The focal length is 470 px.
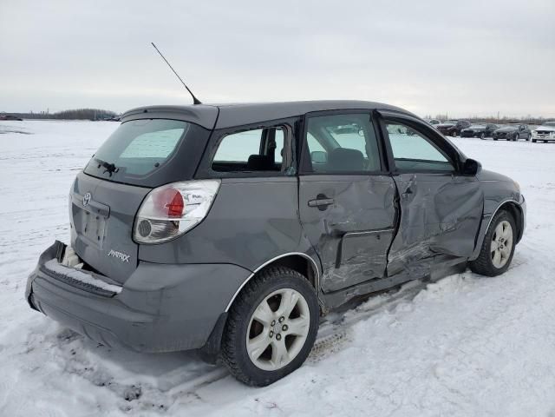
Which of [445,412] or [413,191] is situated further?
[413,191]

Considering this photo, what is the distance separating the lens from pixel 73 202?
320cm

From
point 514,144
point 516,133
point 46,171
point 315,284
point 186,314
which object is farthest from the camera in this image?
point 516,133

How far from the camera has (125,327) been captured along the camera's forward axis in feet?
8.01

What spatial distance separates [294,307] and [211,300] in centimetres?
64

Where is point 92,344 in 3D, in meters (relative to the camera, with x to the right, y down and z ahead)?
(-1.26, 0.92, 3.20)

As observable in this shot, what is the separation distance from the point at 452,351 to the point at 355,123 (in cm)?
173

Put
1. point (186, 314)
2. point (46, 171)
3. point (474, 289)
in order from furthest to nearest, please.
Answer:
point (46, 171) > point (474, 289) > point (186, 314)

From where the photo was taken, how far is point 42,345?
3.17 m

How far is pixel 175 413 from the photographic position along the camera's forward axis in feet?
8.31

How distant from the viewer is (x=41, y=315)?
358 cm

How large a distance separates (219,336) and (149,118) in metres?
1.50

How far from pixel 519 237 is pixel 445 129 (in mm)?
35917

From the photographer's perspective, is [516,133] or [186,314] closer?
[186,314]

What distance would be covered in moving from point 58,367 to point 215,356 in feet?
3.46

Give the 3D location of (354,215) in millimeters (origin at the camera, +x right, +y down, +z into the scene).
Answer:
(520, 44, 3189)

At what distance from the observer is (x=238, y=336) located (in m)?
2.64

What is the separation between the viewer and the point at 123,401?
8.59 feet

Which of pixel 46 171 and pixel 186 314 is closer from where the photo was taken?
pixel 186 314

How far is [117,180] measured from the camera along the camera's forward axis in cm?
285

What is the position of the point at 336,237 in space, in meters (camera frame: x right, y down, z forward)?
(0.39, 0.19, 3.11)

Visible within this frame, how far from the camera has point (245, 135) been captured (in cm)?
292

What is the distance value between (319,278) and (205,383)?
3.16 feet
